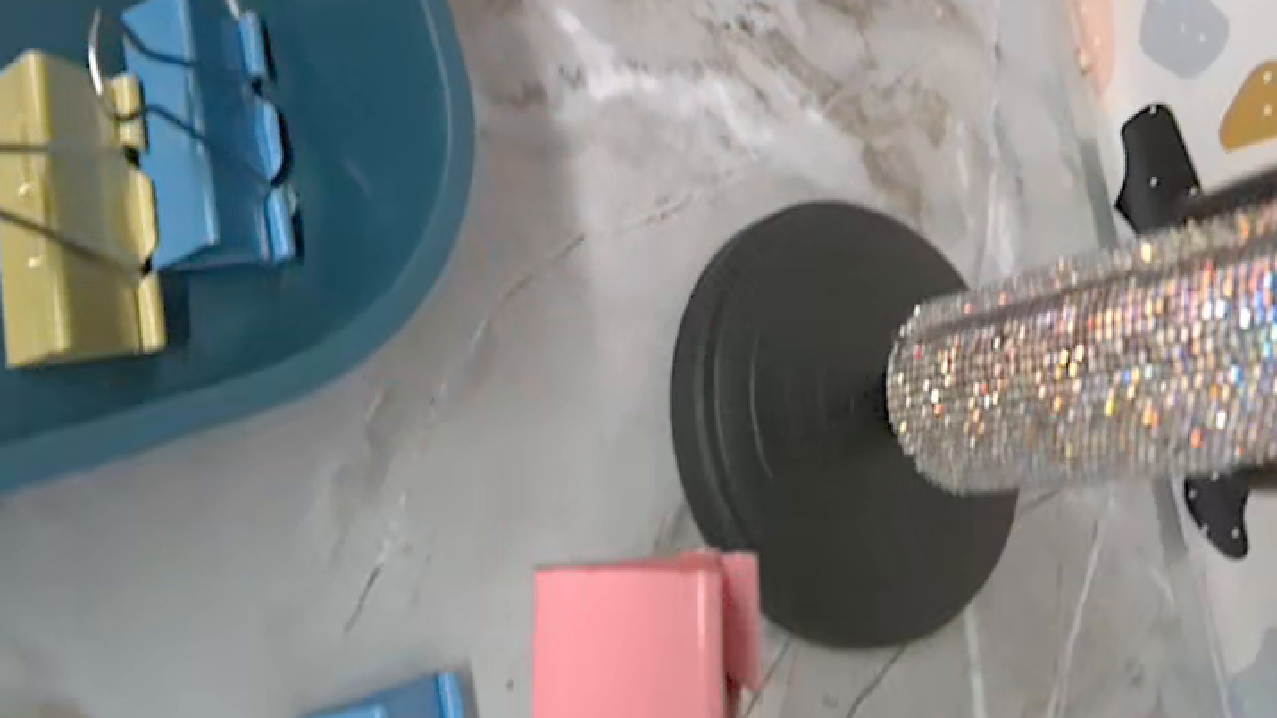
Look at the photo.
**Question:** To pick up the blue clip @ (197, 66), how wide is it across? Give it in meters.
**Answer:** 0.028 meters

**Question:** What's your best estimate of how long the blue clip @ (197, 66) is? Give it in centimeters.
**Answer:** 4.9 centimeters

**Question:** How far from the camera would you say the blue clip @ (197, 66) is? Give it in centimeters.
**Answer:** 23.9 centimeters

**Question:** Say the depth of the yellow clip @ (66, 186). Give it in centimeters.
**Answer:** 22.0 centimeters

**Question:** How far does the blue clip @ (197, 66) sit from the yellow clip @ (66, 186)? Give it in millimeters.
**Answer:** 33 millimeters

